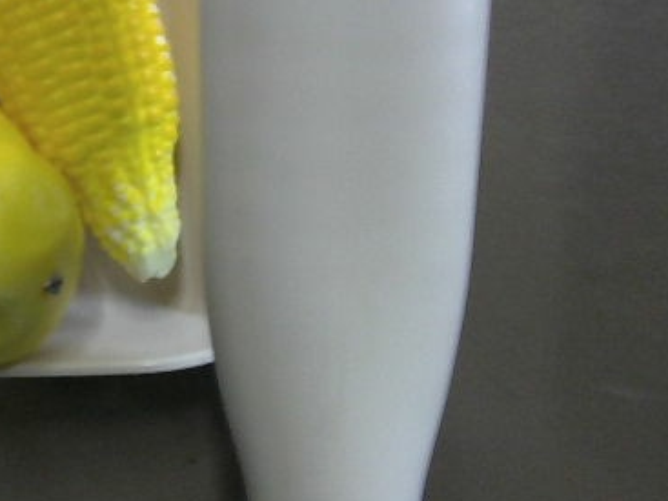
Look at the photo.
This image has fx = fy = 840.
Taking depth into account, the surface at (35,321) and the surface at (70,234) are 0.9 inches apart.
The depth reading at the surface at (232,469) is 9.5 inches.
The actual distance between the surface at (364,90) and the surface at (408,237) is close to 0.8 inches.
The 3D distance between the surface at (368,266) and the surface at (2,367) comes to 5.0 inches.
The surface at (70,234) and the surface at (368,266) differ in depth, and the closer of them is the surface at (368,266).
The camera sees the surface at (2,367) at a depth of 7.8 inches.
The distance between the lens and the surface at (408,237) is 4.2 inches.
